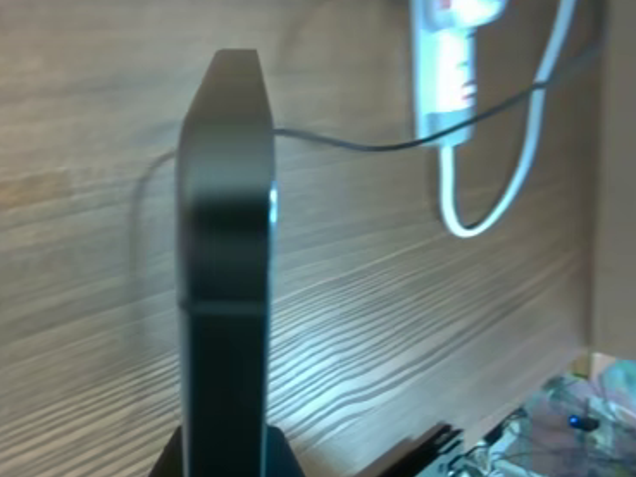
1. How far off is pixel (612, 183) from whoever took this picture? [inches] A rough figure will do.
33
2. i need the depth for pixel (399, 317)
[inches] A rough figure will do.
22
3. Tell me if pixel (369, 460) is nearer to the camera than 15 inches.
No
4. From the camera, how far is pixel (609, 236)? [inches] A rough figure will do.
34
